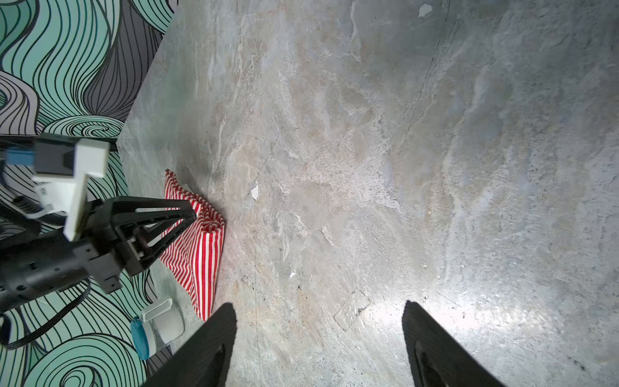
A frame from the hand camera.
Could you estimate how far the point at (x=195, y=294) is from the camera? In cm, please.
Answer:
39.1cm
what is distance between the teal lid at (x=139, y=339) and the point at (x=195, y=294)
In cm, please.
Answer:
21.4cm
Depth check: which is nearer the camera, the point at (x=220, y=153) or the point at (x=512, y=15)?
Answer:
The point at (x=512, y=15)
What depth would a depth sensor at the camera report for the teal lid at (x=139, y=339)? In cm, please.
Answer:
46.3cm
